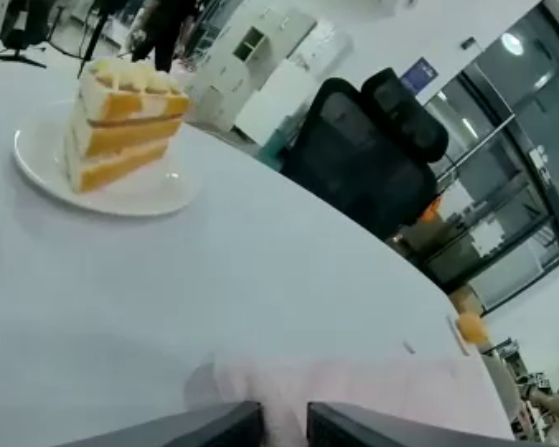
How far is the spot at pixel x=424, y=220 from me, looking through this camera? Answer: 3.31 meters.
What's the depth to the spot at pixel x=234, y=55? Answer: 3.09 meters.
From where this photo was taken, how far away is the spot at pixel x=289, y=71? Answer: 3.02 meters.
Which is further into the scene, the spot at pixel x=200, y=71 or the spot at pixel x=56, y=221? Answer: The spot at pixel x=200, y=71.
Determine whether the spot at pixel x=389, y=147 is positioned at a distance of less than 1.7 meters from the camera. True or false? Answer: True.
